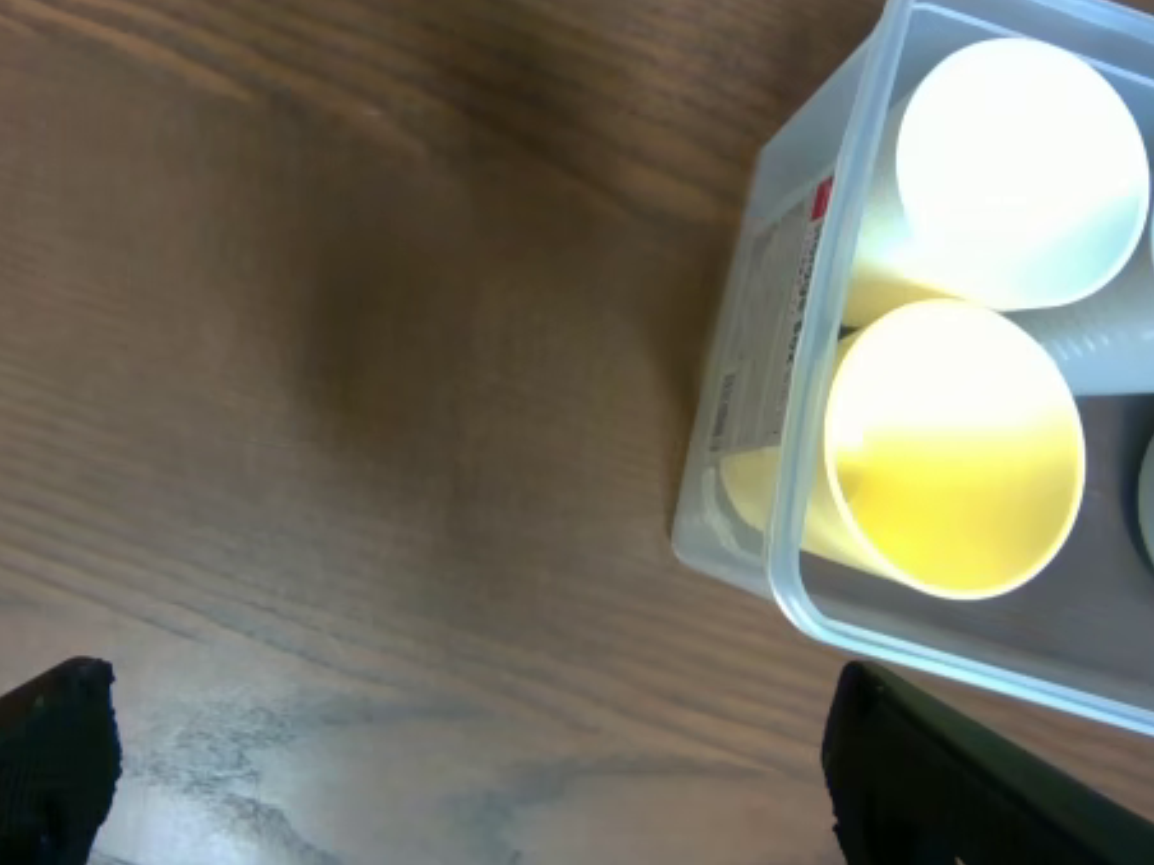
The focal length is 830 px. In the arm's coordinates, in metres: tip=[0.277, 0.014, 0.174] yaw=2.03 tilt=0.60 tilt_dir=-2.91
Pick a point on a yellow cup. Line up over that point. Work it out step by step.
Yellow cup: at (951, 478)
Going straight down, the gripper lands at: (374, 579)
Offset right in the picture ≈ 0.173 m
Offset up in the picture ≈ 0.034 m
Picture right, in the arm's axes = (cos(yaw), sin(yaw)) = (cos(2.03), sin(2.03)) = (-0.443, 0.896)
Picture up, in the arm's axes = (-sin(yaw), cos(yaw)) = (-0.896, -0.443)
Move = offset right × picture right + offset up × picture up = 0.173 × (-0.443, 0.896) + 0.034 × (-0.896, -0.443) = (-0.107, 0.140) m
Target = tip + move = (0.277, 0.014) + (-0.107, 0.140) = (0.170, 0.154) m
Distance to move = √((-0.107)² + 0.140²) = 0.176 m
Already lined up (within 0.02 m)? 0.176 ≥ 0.02, so no
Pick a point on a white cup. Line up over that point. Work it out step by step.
White cup: at (1012, 179)
Going straight down, the gripper lands at: (374, 579)
Offset right in the picture ≈ 0.168 m
Offset up in the picture ≈ 0.114 m
Picture right, in the arm's axes = (cos(yaw), sin(yaw)) = (cos(2.03), sin(2.03)) = (-0.443, 0.896)
Picture up, in the arm's axes = (-sin(yaw), cos(yaw)) = (-0.896, -0.443)
Move = offset right × picture right + offset up × picture up = 0.168 × (-0.443, 0.896) + 0.114 × (-0.896, -0.443) = (-0.177, 0.100) m
Target = tip + move = (0.277, 0.014) + (-0.177, 0.100) = (0.100, 0.114) m
Distance to move = √((-0.177)² + 0.100²) = 0.203 m
Already lined up (within 0.02 m)? 0.203 ≥ 0.02, so no
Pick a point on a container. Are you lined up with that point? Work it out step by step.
Container: at (1086, 641)
Going straight down, the gripper lands at: (374, 579)
Offset right in the picture ≈ 0.266 m
Offset up in the picture ≈ -0.024 m
Picture right, in the arm's axes = (cos(yaw), sin(yaw)) = (cos(2.03), sin(2.03)) = (-0.443, 0.896)
Picture up, in the arm's axes = (-sin(yaw), cos(yaw)) = (-0.896, -0.443)
Move = offset right × picture right + offset up × picture up = 0.266 × (-0.443, 0.896) + (-0.024) × (-0.896, -0.443) = (-0.096, 0.249) m
Target = tip + move = (0.277, 0.014) + (-0.096, 0.249) = (0.181, 0.263) m
Distance to move = √((-0.096)² + 0.249²) = 0.267 m
Lined up (within 0.02 m)? 0.267 ≥ 0.02, so no
